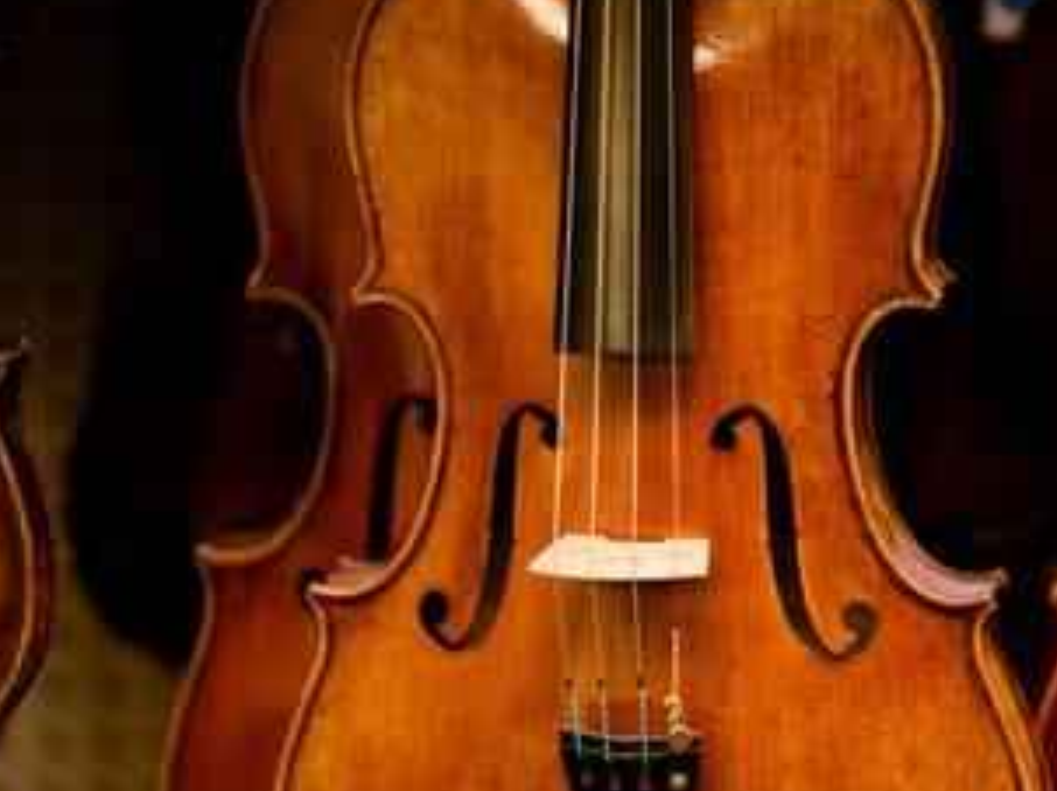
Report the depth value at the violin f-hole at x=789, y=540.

72.4 cm

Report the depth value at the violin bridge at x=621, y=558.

71.3 cm

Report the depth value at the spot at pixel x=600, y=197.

72.0 cm

